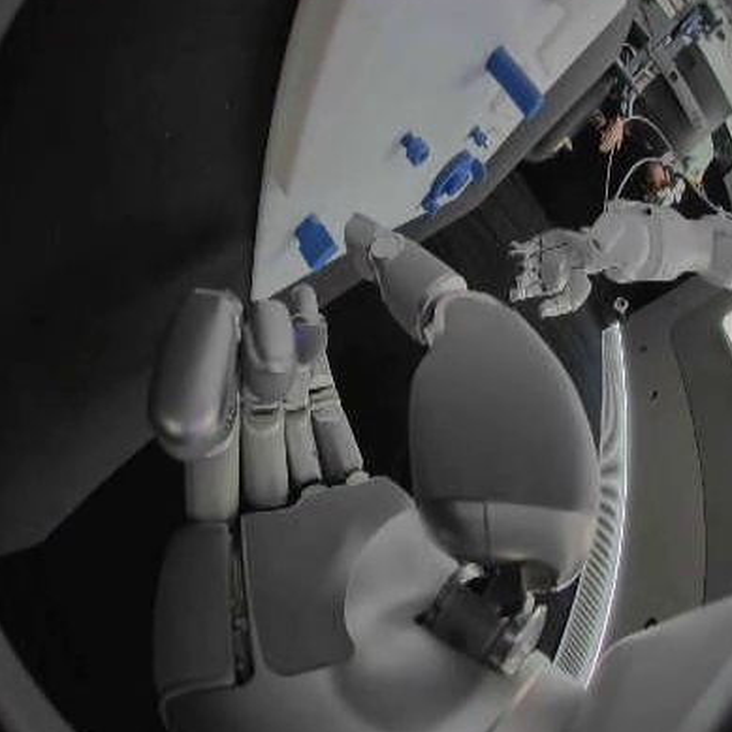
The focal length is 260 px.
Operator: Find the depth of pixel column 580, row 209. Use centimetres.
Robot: Roughly 164.7 cm.
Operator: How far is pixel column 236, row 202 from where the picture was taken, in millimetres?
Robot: Maybe 107 mm.
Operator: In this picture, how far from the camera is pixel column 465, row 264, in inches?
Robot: Around 42.7 in.
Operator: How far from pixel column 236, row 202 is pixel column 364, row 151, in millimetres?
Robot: About 69 mm.
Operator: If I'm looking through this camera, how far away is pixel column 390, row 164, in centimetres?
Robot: 14.2 cm, roughly.
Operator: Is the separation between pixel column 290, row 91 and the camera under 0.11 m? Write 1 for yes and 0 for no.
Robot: 1
